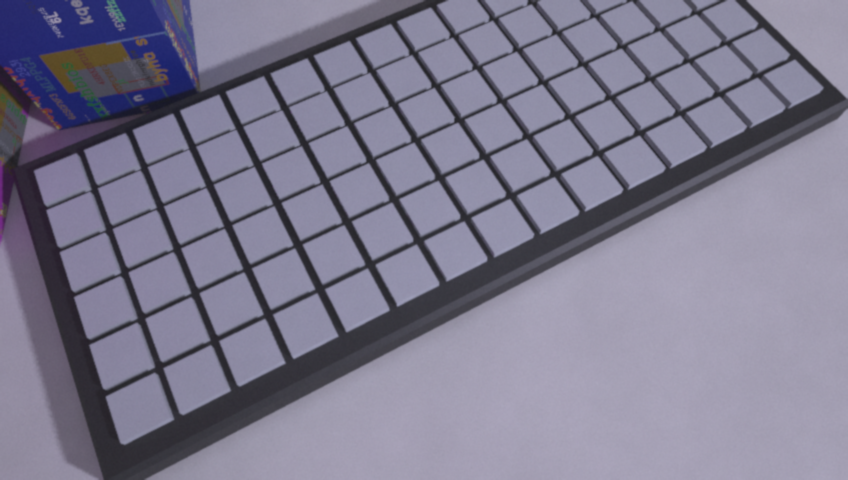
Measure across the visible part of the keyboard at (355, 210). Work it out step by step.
Actual span ≈ 29.8 cm
Endpoints: (59, 331), (783, 36)
Apparent span = √((783 − 59)² + (331 − 36)²) = 782 px
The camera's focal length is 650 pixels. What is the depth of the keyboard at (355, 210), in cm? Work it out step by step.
Distance from the camera = focal length × actual span ÷ apparent span = 650 × 29.8 ÷ 782 = 24.8 cm
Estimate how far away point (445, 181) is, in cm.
24.0
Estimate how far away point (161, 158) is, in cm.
24.6
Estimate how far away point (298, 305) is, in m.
0.217
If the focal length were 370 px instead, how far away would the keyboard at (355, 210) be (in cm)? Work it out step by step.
Distance from the camera = focal length × actual span ÷ apparent span = 370 × 29.8 ÷ 782 = 14.1 cm
